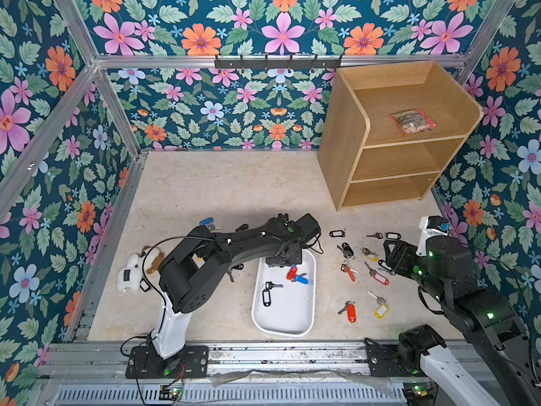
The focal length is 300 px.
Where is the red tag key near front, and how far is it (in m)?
(349, 305), 0.843 m
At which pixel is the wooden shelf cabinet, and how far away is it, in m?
(363, 155), 0.823 m
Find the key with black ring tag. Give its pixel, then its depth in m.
(347, 252), 0.938 m
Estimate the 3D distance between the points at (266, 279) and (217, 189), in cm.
39.1
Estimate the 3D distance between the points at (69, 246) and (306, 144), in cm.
90.9
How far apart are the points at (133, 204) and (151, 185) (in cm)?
9.7
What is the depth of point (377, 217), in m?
1.030
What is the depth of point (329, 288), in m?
0.875
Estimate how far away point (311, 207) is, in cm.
104.6
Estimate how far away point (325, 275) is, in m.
0.904
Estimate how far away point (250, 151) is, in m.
1.245
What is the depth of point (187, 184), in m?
1.132
